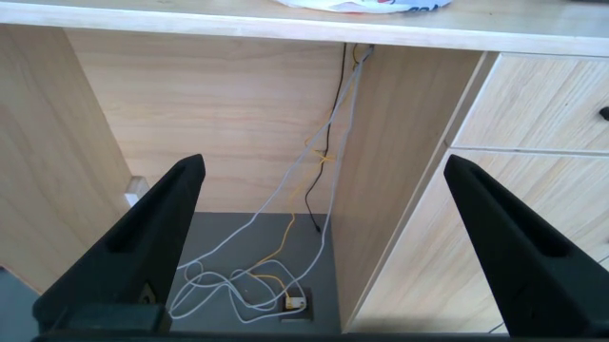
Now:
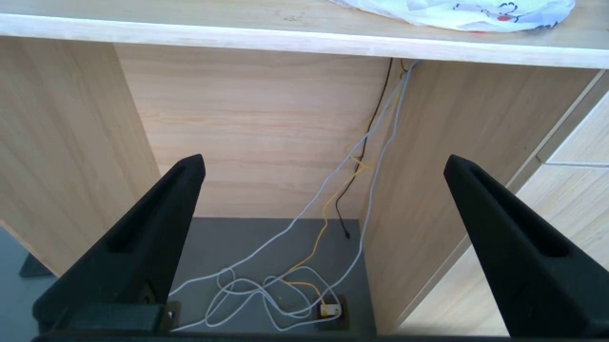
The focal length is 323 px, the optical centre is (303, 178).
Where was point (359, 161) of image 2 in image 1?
[322, 154]
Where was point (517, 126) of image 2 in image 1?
[432, 112]
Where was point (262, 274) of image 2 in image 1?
[229, 267]
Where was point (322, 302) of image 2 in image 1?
[286, 295]
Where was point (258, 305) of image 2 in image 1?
[224, 298]
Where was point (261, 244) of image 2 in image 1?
[230, 238]
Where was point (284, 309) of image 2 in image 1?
[248, 301]
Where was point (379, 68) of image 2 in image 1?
[334, 61]
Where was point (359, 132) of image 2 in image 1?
[321, 125]
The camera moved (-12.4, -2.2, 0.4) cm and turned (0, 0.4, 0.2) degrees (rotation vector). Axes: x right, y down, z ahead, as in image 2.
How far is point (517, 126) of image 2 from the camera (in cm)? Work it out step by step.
Match in image 1: (432, 112)
Lens distortion: small
Without the rotation = (432, 112) rotated by (0, -0.4, -0.2) degrees = (429, 112)
Shift in x = 429 - 517 = -88 px
Pixels from centre = 429 - 303 = 126 px
Depth = (focal length * move right - pixels from centre * move ahead) / shift = (323 * (-12.4) - 126 * 0.4) / (-88) = (-4005.2 - 50.4) / (-88) = -4055.6 / (-88) = 46.1 cm
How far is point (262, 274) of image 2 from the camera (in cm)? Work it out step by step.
Match in image 1: (229, 267)
Lens distortion: small
Without the rotation = (229, 267) rotated by (0, -0.4, -0.2) degrees = (227, 267)
Shift in x = 227 - 262 = -35 px
Pixels from centre = 227 - 303 = -76 px
Depth = (focal length * move right - pixels from centre * move ahead) / shift = (323 * (-12.4) - (-76) * 0.4) / (-35) = (-4005.2 - (-30.4)) / (-35) = -3974.8 / (-35) = 113.6 cm
